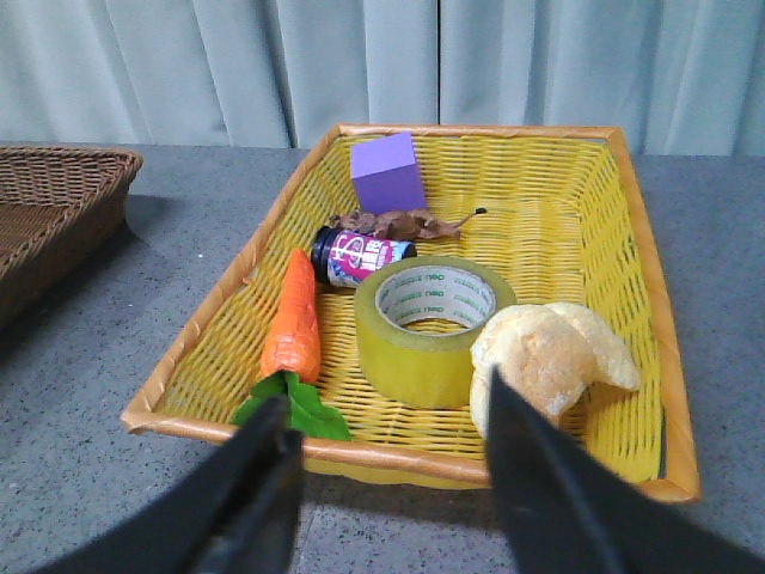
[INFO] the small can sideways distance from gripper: Left by 3.1 centimeters.
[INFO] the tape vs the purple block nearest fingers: The tape.
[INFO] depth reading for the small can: 47.4 centimeters.
